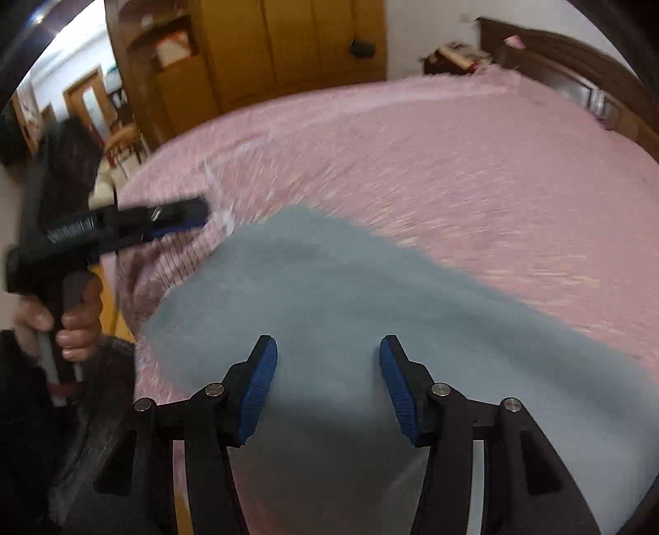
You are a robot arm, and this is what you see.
distance from the point at x=213, y=353 to the point at x=341, y=161 (centimeters) ... 23.9
the point at x=275, y=414 camera depth (centimeters) ... 12.3
nearer to lens (the point at x=330, y=445 / the point at x=335, y=237) ... point at x=330, y=445
depth at the point at x=324, y=362 (centimeters) ... 13.7
the point at x=324, y=362 to the point at x=335, y=237 dist (centimeters) ... 9.7
the point at x=275, y=297 depth estimate (centimeters) ... 16.5
